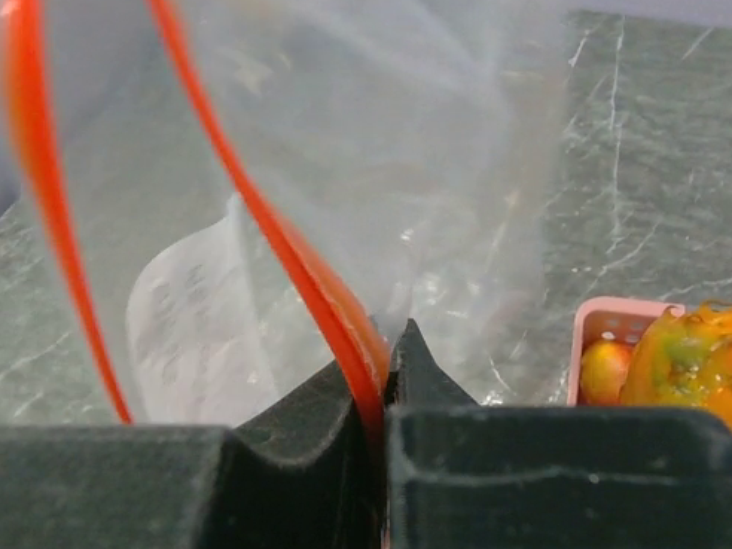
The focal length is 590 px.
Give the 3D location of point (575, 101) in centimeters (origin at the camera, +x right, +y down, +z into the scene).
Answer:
(20.9, -17.3, 56.4)

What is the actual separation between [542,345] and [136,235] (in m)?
0.399

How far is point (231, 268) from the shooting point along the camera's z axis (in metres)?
0.535

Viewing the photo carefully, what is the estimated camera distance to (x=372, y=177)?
1.752 ft

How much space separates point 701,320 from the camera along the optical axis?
26.6 cm

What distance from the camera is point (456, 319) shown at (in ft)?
1.536

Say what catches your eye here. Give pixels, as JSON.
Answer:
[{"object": "orange zipper", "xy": [275, 226]}]

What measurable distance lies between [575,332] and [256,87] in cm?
36.6

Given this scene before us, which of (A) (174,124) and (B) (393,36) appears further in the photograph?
(A) (174,124)

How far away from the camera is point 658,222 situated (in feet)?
1.550

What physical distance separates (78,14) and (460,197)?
0.497 metres

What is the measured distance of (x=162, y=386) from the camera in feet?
1.624

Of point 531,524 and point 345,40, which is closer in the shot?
point 531,524

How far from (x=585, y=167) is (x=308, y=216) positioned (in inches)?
10.03

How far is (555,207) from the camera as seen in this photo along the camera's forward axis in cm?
50.2

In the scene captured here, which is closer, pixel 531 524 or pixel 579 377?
pixel 531 524

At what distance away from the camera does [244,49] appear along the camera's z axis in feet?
1.791

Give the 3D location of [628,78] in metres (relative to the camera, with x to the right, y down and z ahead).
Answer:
(0.266, -0.200, 0.567)
